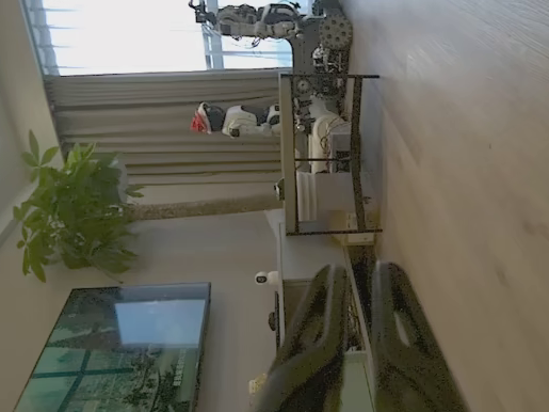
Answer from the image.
How distant is the potted plant located at <76, 211> from the point at <139, 137>? Answer: approx. 0.77 metres
Depth of the point at <139, 137> from the viewer? Answer: approx. 4.12 metres
The point at <408, 230> or the potted plant located at <76, 211>, farther from camera? Answer: the potted plant located at <76, 211>
How far is the point at <147, 67> from where the picture was taken? Answer: approx. 4.09 metres
Let me know the depth of the point at <434, 103>. Answer: approx. 1.61 metres
Work out how far the point at <4, 280> is from the point at <147, 67>. Answer: approx. 1.74 metres
